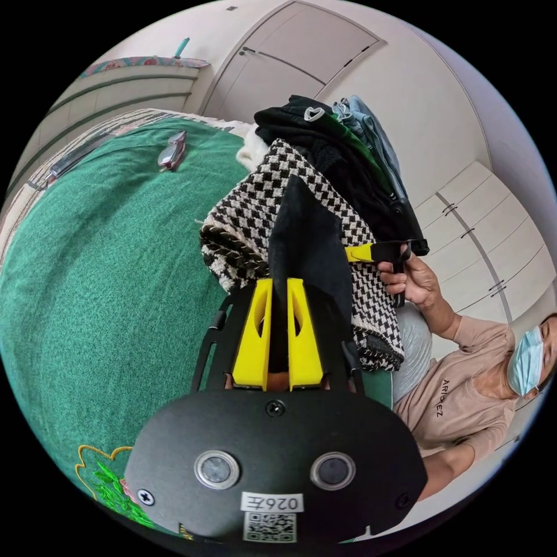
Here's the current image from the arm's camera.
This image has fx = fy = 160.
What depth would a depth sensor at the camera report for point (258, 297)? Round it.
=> 10 cm
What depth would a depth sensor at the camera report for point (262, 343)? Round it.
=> 8 cm
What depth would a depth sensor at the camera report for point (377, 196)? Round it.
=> 32 cm
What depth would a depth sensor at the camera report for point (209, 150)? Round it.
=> 29 cm
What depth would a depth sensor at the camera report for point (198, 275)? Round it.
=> 17 cm
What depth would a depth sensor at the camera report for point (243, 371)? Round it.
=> 6 cm
